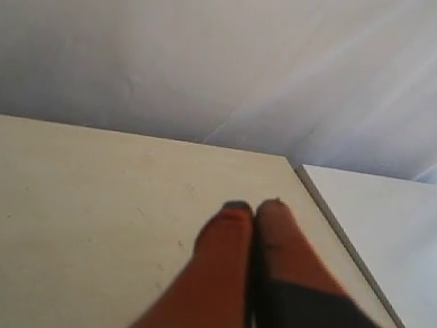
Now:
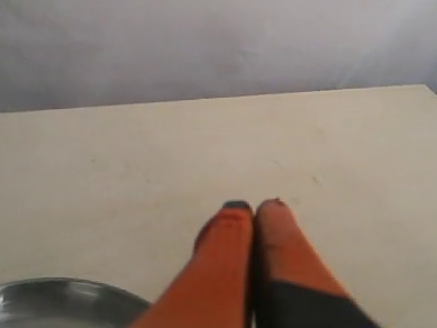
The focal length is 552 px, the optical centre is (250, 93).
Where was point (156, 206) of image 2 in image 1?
[12, 249]
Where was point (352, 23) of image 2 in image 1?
[241, 84]
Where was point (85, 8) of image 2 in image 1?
out of view
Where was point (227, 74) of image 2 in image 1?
[107, 101]
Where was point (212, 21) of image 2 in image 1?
[113, 46]
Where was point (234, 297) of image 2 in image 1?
on the gripper
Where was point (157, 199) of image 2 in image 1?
[14, 241]
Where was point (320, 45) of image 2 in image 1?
[206, 97]
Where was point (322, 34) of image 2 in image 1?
[212, 87]
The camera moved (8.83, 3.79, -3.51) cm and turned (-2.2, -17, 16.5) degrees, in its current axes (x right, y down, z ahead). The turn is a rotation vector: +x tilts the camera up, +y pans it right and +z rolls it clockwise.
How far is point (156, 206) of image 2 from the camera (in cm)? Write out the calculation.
Match in image 1: (12, 249)
Lens distortion: small
Without the rotation = (12, 249) rotated by (2.2, 17, -16.5) degrees = (234, 251)
Disparity in x = 234 − 156 = 78 px
Pixels from centre = 234 − 250 = -16 px
Depth = (focal length × move right − pixels from centre × move ahead) / disparity = (552 × 8.83 − (-16) × (-3.51)) / 78 = (4874.16 − 56.16) / 78 = 4818 / 78 = 61.8 cm
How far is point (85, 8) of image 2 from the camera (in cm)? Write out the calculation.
Match in image 1: out of view, so can't triangulate
Estimated depth ≈ 76.8 cm
